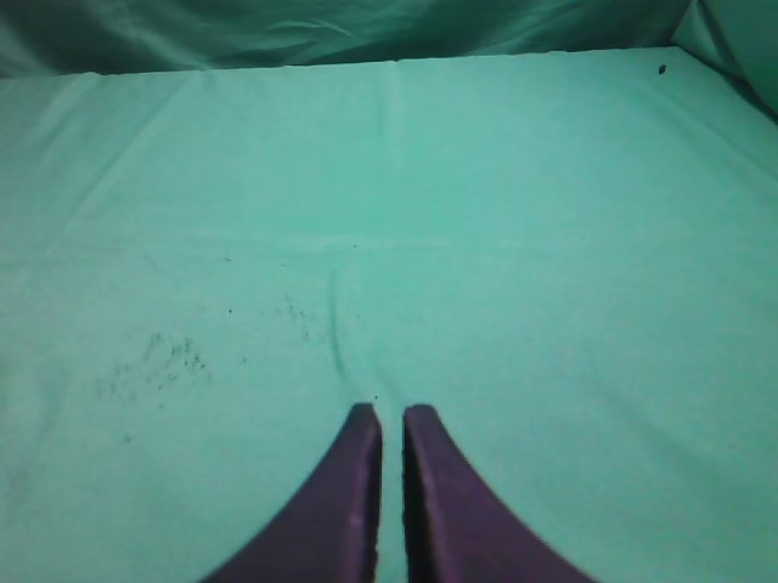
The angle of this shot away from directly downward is 50 degrees.
